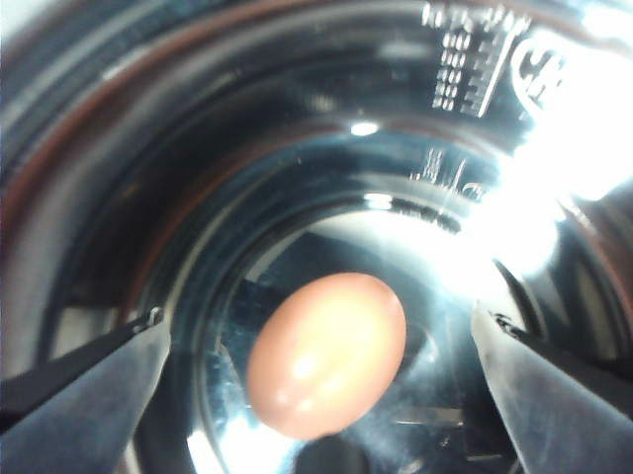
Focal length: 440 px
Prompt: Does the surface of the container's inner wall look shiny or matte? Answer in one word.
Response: Shiny

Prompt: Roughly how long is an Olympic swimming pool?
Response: About 50 metres

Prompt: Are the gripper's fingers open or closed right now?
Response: The gripper is open, with its two fingers spread apart.

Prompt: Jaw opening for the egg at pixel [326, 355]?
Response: Looks like 0.043 metres.

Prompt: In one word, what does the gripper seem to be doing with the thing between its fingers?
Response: Grasping

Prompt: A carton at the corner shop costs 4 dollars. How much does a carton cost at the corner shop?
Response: 4 dollars

